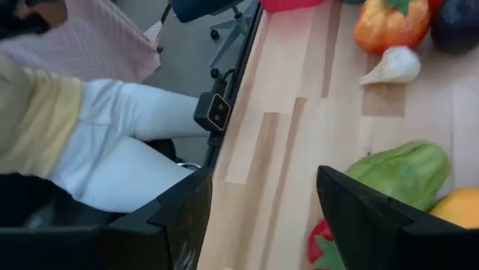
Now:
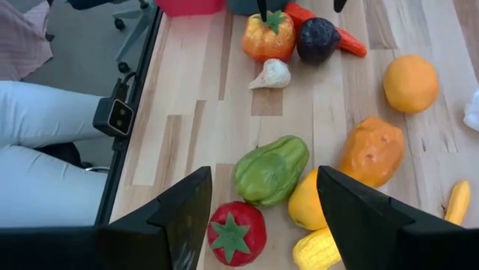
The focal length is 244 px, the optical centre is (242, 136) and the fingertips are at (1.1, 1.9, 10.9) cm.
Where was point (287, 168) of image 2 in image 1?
[419, 182]
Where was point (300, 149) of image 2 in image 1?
[438, 159]
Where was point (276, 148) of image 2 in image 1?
[403, 155]
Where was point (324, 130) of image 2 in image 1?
[473, 138]
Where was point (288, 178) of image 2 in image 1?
[421, 196]
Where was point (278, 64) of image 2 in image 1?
[404, 53]
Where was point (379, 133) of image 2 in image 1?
out of view
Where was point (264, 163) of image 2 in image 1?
[386, 173]
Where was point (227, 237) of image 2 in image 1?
[333, 257]
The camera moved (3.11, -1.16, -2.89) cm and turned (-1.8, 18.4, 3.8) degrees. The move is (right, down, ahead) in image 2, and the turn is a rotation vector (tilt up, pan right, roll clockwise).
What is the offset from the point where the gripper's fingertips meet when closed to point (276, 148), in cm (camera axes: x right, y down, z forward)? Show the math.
In image 1: (403, 155)
Lens distortion: small
With the camera's turn undone = (403, 155) rotated by (1.8, -18.4, -3.8) degrees = (308, 138)
Parallax in x = 308 - 276 = 32 px
Pixels from centre = 308 - 242 = 66 px
Depth = (focal length * move right - pixels from centre * move ahead) / parallax = (244 * 3.11 - 66 * (-2.89)) / 32 = (758.84 - (-190.74)) / 32 = 949.58 / 32 = 29.7 cm
Right of the camera = (x - centre x) * depth / focal length = (276 - 242) * 29.7 / 244 = 4.1 cm
Down from the camera = (y - centre y) * depth / focal length = (148 - 136) * 29.7 / 244 = 1.5 cm
From the fingertips = (right, down, depth) - fingertips = (4.1, 1.5, 29.7) - (1.1, 1.9, 10.9) = (3.0, -0.4, 18.8) cm
Would closing now pinch that exact spot? no
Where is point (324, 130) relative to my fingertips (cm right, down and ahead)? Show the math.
In image 1: (473, 138)
Lens distortion: small
With the camera's turn undone = (473, 138) rotated by (1.8, -18.4, -3.8) degrees = (356, 121)
Parallax in x = 356 - 324 = 32 px
Pixels from centre = 356 - 242 = 114 px
Depth = (focal length * move right - pixels from centre * move ahead) / parallax = (244 * 3.11 - 114 * (-2.89)) / 32 = (758.84 - (-329.46)) / 32 = 1088.3 / 32 = 34.0 cm
Right of the camera = (x - centre x) * depth / focal length = (324 - 242) * 34.0 / 244 = 11.4 cm
Down from the camera = (y - centre y) * depth / focal length = (130 - 136) * 34.0 / 244 = -0.8 cm
From the fingertips = (right, down, depth) - fingertips = (11.4, -0.8, 34.0) - (1.1, 1.9, 10.9) = (10.3, -2.7, 23.1) cm
Would closing now pinch that exact spot? no
